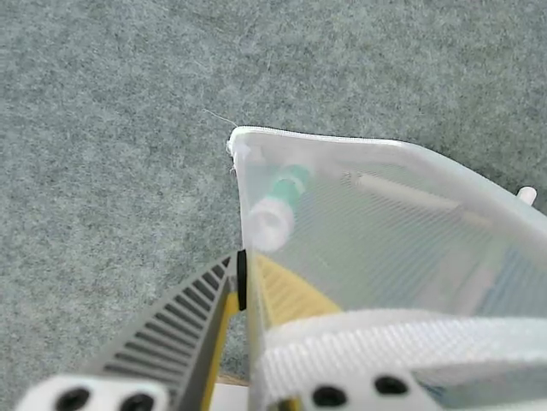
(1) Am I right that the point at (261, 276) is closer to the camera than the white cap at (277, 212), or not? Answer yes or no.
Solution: Yes
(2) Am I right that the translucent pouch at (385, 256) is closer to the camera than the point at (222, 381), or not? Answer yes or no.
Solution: Yes
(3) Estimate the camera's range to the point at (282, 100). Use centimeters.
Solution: Around 25.4 centimeters.
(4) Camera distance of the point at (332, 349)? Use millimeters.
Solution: Somewhere near 63 millimeters.
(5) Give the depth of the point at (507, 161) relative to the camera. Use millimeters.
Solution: Approximately 274 millimeters.
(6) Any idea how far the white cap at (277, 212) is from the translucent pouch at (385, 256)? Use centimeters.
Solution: It comes to 6.0 centimeters.
